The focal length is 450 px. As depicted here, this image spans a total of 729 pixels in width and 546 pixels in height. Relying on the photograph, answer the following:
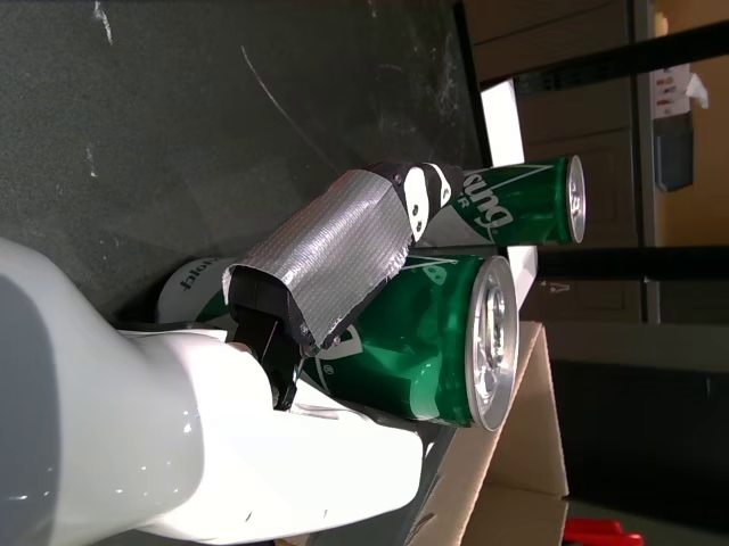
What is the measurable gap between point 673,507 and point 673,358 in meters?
0.946

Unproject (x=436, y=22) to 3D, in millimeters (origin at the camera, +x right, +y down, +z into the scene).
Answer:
(63, -232, 404)

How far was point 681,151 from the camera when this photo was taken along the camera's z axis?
1551 millimetres

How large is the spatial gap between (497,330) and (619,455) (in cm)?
261.4

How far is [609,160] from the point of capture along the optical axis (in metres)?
1.578

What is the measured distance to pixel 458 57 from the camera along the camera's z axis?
0.444 metres

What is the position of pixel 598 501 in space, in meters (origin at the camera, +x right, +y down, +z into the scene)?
(1.262, 1.234, 2.421)

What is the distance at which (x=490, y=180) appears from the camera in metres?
0.266

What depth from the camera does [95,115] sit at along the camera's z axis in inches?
6.28

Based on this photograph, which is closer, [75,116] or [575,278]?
[75,116]

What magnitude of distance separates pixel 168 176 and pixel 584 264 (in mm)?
602

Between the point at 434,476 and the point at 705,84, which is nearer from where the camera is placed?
the point at 434,476

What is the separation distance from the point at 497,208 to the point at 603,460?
2.550 meters

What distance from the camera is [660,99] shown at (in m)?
1.645

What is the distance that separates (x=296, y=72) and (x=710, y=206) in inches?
80.46

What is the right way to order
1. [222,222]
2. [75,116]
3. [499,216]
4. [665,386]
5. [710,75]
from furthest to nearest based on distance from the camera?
[665,386], [710,75], [499,216], [222,222], [75,116]

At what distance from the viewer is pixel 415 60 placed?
369 millimetres

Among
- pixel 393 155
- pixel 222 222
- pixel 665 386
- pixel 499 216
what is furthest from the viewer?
pixel 665 386

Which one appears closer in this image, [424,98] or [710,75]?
[424,98]

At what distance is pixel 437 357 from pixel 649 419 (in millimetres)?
2433

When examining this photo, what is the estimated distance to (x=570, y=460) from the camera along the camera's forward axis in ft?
7.875

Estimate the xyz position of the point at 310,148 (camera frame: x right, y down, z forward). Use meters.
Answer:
(-0.033, -0.074, 0.259)

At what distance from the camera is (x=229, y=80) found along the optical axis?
0.210m
